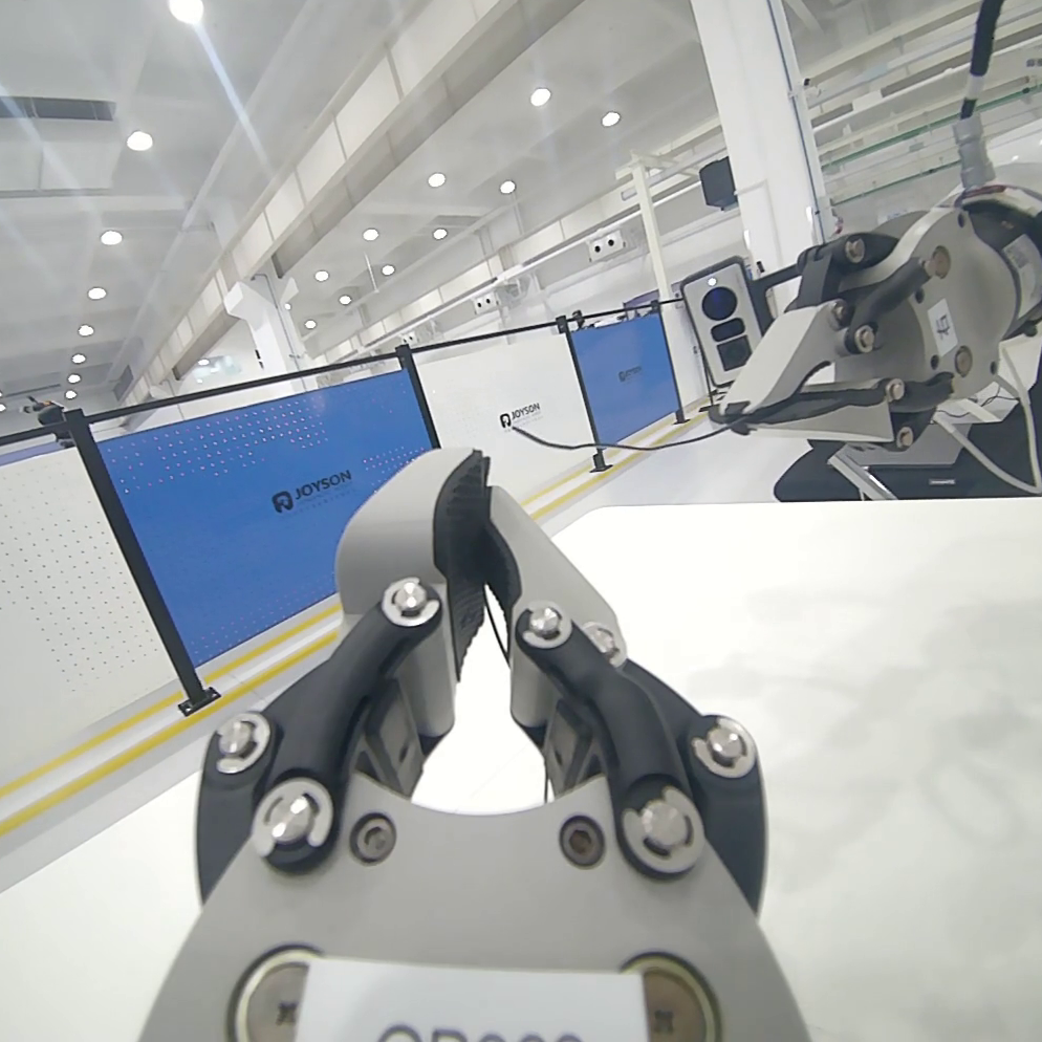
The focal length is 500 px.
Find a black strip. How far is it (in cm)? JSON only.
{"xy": [78, 420], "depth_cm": 161.6}
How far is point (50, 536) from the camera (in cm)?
163.1
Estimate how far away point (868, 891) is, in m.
0.201
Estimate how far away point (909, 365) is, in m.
0.213
